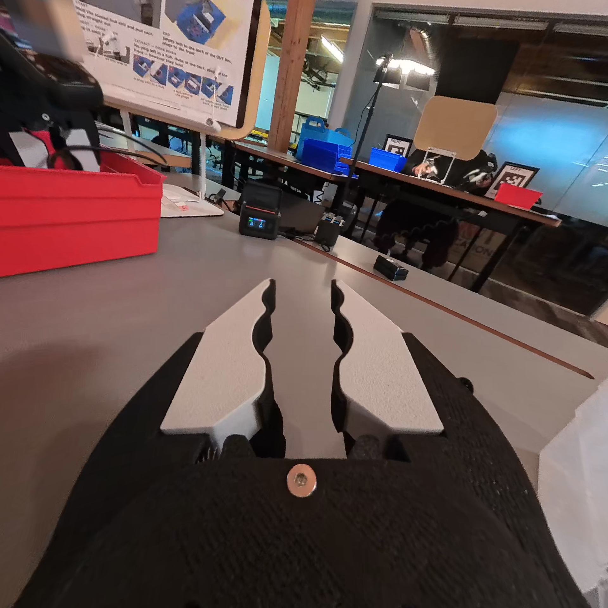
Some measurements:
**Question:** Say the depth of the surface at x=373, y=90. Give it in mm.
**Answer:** It's roughly 3338 millimeters from the lens.

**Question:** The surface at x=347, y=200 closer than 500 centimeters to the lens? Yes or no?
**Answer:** Yes

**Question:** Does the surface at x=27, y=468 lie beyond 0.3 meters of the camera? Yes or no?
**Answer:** No

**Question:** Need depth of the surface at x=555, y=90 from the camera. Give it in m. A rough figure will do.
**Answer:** About 2.56 meters.

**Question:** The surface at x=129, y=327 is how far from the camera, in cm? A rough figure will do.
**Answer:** I'd estimate 23 centimeters.

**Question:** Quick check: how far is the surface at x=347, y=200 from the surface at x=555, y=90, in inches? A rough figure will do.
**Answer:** 96 inches or so.

